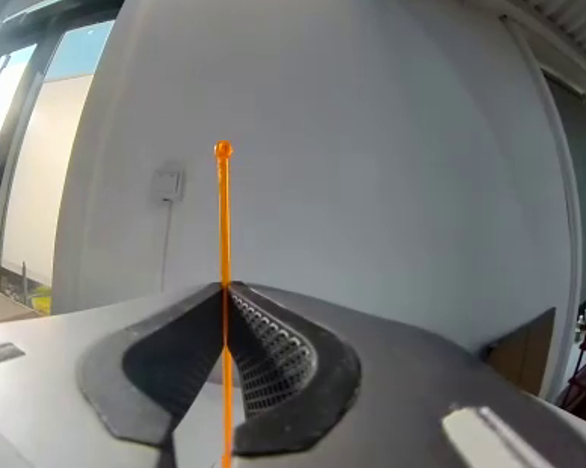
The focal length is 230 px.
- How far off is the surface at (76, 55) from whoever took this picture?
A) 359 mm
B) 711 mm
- B) 711 mm
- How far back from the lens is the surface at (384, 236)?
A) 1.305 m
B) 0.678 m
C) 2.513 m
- B) 0.678 m
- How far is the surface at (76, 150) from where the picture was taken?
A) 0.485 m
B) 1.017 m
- A) 0.485 m
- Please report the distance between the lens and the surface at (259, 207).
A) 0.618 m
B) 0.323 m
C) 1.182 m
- A) 0.618 m
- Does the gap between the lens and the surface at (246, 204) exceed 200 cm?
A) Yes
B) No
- B) No
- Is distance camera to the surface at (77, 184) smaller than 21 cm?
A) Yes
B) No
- B) No
